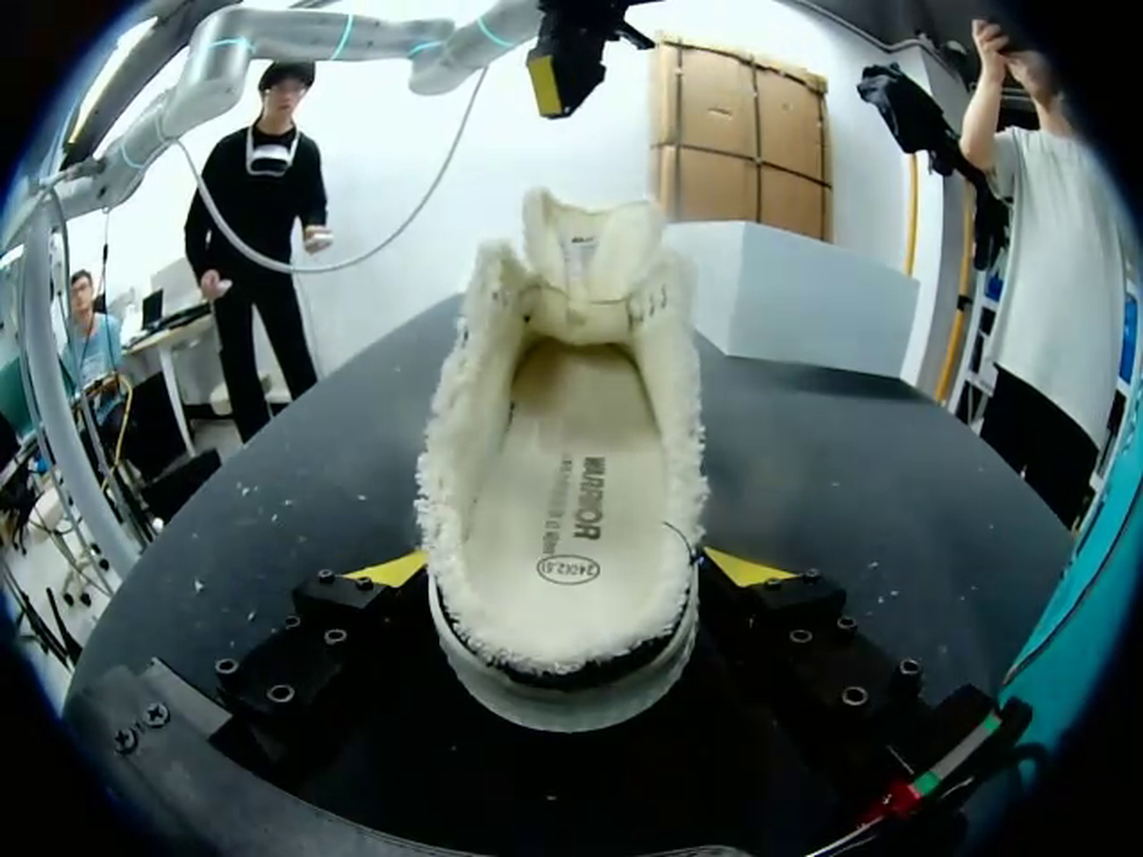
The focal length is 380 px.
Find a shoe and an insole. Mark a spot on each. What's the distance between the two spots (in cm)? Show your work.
Shoe: at (561, 481), depth: about 13.6 cm
Insole: at (565, 536), depth: about 11.1 cm
Difference in the image plane: about 1.3 cm
Depth difference = 13.6 - 11.1 = 2.5 cm
Total distance = sqrt(difference in the image plane^2 + depth difference^2) = sqrt(1.3^2 + 2.5^2) = 2.8 cm
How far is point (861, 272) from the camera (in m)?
0.310
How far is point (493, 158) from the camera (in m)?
1.236
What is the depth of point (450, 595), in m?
0.071
